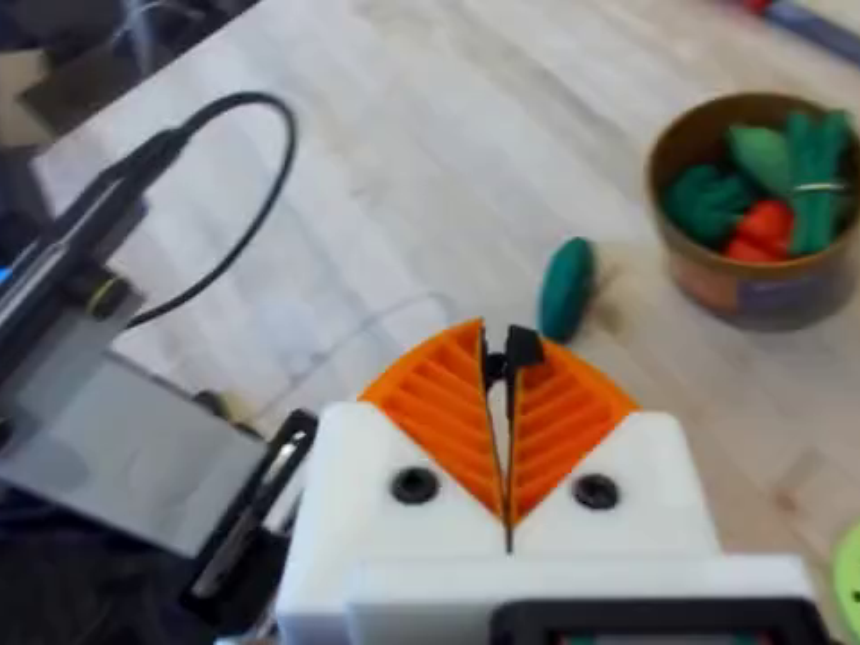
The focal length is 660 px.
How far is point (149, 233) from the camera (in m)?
0.67
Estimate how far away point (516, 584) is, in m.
0.12
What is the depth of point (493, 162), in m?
0.60
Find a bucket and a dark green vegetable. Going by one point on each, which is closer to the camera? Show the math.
Bucket: at (755, 294), depth ≈ 42.2 cm
Dark green vegetable: at (567, 285), depth ≈ 48.9 cm
Comparison: 42.2 < 48.9
Answer: bucket
